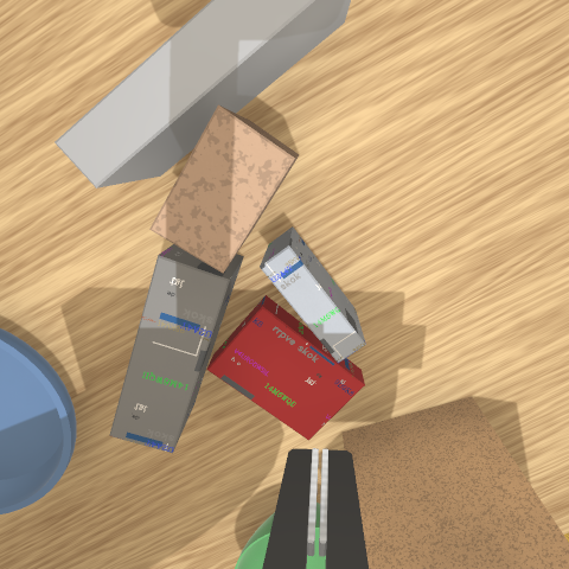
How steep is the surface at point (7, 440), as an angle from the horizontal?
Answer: roughly 0 degrees
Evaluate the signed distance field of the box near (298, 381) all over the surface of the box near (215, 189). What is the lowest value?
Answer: roughly 1.4 inches
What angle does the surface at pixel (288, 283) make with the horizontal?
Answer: roughly 0 degrees
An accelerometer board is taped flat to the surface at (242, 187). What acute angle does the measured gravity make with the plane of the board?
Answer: roughly 90 degrees
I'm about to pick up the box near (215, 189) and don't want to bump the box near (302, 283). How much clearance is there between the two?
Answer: roughly 0.4 inches
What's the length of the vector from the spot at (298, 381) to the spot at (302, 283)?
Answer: roughly 2.9 inches
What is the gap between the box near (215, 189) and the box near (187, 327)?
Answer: roughly 0.6 inches
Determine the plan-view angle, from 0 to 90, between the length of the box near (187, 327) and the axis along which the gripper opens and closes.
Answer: roughly 71 degrees
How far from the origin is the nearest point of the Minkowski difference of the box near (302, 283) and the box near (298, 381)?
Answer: roughly 0.4 inches
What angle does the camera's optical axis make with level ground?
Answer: roughly 71 degrees
